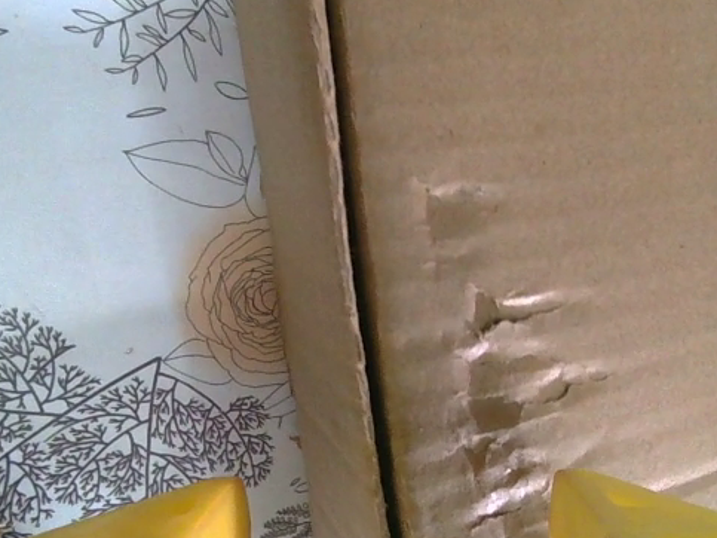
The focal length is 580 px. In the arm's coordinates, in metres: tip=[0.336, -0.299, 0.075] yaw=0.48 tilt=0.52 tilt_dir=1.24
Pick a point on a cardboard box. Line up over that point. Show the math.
Cardboard box: pixel (567, 245)
Where the gripper would land: (400, 502)
Gap right in the image ~ 0.031 m
Gap up in the image ~ 0.040 m
Image right, in the arm's axes = (cos(yaw), sin(yaw)) = (cos(0.48), sin(0.48)) = (0.887, 0.462)
Image up, in the arm's axes = (-sin(yaw), cos(yaw)) = (-0.462, 0.887)
Move = gap right * image right + gap up * image up = 0.031 * (0.887, 0.462) + 0.040 * (-0.462, 0.887) = (0.009, 0.050) m
New position = tip + move = (0.336, -0.299) + (0.009, 0.050) = (0.345, -0.249) m
Length of the move = sqrt(0.009**2 + 0.050**2) = 0.051 m
Lined up before moving (within 0.02 m)? 0.051 >= 0.02, so no
